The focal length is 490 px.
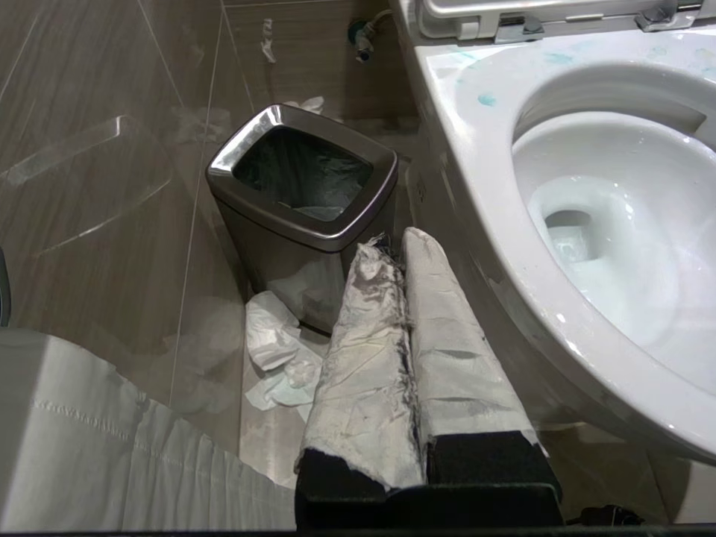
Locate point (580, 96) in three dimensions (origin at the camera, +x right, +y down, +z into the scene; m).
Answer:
(0.272, -0.210, 0.595)

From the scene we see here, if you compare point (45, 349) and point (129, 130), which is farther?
point (129, 130)

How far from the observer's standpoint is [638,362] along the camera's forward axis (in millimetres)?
387

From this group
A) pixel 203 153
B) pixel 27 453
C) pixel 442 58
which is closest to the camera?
pixel 27 453

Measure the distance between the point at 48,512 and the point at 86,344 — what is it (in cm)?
22.7

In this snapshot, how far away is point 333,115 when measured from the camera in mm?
1163

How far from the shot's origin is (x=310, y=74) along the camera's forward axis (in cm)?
107.3

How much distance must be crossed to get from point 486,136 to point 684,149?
28.2 centimetres

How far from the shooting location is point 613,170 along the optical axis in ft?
2.14

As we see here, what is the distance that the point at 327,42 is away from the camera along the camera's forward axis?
1.01 m

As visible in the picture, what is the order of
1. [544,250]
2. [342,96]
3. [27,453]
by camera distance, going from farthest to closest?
[342,96], [544,250], [27,453]

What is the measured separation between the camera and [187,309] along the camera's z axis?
60.4 cm

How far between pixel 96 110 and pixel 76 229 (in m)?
0.12

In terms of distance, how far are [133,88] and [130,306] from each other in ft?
0.74

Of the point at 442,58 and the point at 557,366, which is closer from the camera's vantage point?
the point at 557,366

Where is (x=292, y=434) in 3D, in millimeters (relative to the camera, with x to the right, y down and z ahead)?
(-106, 271, 787)

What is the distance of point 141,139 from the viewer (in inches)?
20.00

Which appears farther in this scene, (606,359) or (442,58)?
(442,58)

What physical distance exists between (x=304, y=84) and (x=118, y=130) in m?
0.71

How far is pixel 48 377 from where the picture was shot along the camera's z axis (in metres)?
0.18

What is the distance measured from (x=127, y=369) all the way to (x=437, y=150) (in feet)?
1.27

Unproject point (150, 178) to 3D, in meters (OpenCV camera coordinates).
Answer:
(-0.225, -0.098, 0.521)

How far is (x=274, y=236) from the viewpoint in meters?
0.66
